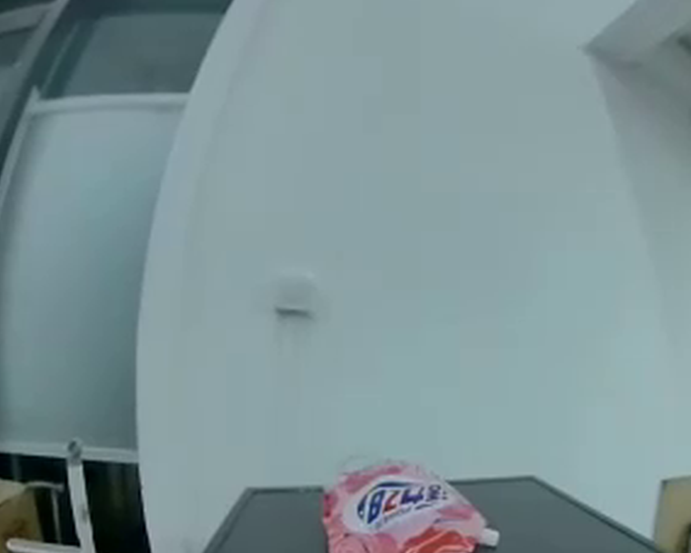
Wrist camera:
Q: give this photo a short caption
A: pink pouch on a dark surface by a pale wall
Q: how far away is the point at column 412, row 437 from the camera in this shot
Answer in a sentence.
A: The estimated depth of the point at column 412, row 437 from the camera is 35.6 inches.
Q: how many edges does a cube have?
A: a cube has 12 edges.
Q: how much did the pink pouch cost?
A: i can't tell its price from the photo.
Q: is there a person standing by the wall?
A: no, there's nobody in view.
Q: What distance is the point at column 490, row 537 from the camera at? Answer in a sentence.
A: The distance from the camera to the point at column 490, row 537 is 14.2 inches.
